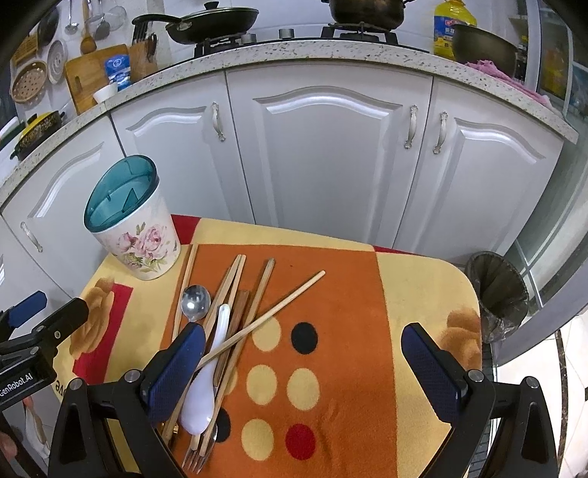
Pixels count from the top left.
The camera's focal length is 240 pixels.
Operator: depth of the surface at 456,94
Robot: 13.2 inches.
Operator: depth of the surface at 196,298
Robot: 9.5 inches.
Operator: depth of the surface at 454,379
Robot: 2.2 inches.
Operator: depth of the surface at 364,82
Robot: 15.2 inches.
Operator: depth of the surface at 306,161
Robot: 22.1 inches.
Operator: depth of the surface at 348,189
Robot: 23.4 inches.
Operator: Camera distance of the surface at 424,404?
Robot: 6.1 inches.
